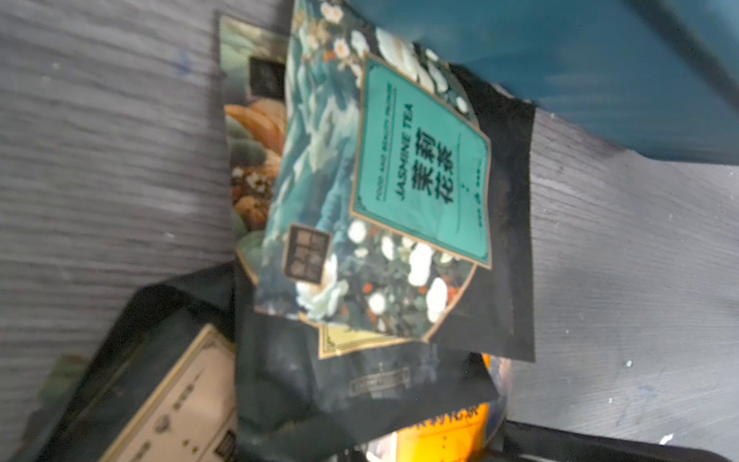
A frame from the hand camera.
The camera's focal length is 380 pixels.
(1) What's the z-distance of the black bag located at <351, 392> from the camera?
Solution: 81 millimeters
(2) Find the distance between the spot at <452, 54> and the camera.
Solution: 102 millimeters
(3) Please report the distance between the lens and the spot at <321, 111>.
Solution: 74 millimeters
